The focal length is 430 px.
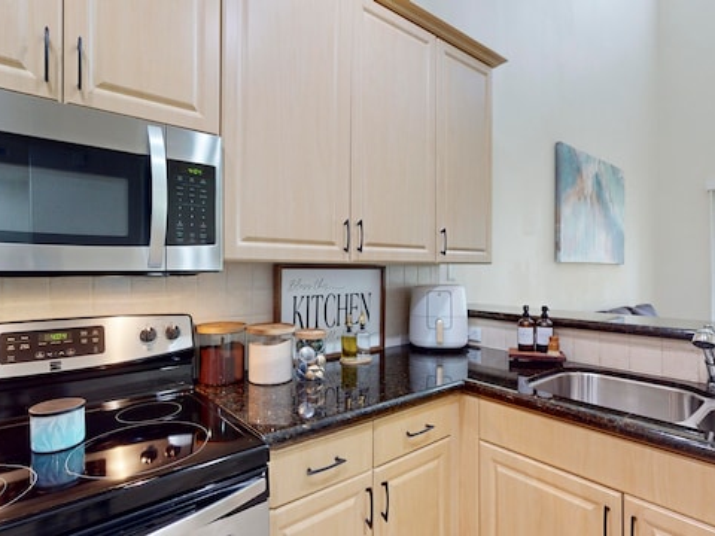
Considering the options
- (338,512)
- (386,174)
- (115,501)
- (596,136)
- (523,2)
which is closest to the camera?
(115,501)

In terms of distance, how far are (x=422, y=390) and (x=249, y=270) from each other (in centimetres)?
76

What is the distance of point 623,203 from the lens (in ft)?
12.7

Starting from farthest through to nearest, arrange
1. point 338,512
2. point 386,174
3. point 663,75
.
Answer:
point 663,75 > point 386,174 > point 338,512

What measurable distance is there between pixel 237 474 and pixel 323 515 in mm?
366

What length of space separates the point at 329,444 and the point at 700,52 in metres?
5.26

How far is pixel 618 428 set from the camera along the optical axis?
114cm

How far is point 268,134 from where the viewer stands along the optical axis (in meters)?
1.32

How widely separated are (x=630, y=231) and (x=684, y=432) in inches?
140

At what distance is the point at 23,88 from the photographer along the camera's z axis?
95 centimetres

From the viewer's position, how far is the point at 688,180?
4.25 m

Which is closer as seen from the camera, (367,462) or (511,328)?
(367,462)

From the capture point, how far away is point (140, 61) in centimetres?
110

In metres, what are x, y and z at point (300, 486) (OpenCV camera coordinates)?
(-0.15, 0.56, 1.11)

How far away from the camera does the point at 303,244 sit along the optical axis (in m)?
1.41

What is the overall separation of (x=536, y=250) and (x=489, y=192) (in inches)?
43.1

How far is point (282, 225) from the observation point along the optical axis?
1.35 metres

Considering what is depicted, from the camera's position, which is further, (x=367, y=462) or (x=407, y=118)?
(x=407, y=118)

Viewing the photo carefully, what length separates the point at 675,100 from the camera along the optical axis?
4.34 metres

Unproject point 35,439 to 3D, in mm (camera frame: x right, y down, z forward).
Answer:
(-670, 358, 908)

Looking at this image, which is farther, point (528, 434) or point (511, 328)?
point (511, 328)

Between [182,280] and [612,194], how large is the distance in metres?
3.58

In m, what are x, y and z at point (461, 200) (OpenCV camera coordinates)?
(0.46, -0.30, 1.91)
